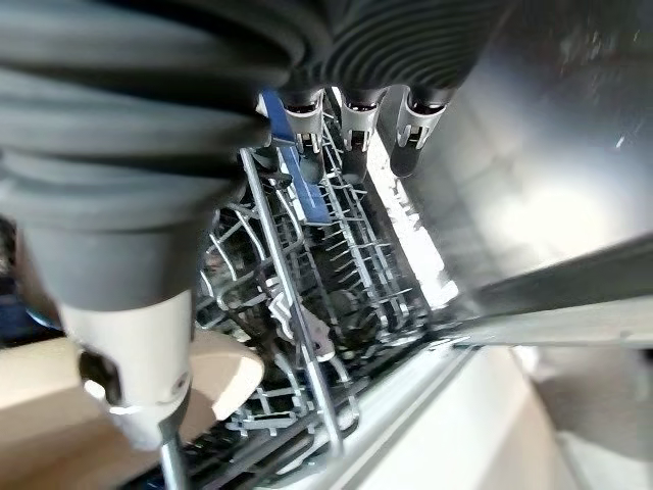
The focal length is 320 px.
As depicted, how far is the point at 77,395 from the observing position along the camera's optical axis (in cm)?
12.4

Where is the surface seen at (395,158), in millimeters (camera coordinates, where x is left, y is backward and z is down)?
(-41, -156, -49)

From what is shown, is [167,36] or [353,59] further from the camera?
[353,59]

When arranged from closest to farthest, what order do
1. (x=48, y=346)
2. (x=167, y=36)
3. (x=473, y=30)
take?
(x=167, y=36) → (x=473, y=30) → (x=48, y=346)

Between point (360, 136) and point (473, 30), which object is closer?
point (473, 30)

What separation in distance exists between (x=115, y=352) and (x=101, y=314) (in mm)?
13

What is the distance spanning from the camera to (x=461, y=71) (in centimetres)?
7.8

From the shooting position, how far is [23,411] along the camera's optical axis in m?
0.12

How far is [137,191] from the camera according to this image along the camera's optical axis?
0.05m

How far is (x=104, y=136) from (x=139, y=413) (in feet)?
0.26

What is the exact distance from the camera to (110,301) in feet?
0.22

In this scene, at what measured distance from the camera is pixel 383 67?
7.0cm

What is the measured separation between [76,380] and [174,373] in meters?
0.06

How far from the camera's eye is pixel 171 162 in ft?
0.17

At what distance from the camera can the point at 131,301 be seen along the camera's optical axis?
0.223ft

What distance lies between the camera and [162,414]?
0.316 feet

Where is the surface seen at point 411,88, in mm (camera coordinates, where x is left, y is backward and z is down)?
(-29, -95, -50)

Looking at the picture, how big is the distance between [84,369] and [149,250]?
4.4 centimetres

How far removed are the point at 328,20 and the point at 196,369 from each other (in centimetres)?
17.0

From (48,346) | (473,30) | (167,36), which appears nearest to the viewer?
(167,36)

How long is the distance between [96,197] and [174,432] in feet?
0.29

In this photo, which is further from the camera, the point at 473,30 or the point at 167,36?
the point at 473,30

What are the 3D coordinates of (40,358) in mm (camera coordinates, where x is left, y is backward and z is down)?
(99, -118, 36)
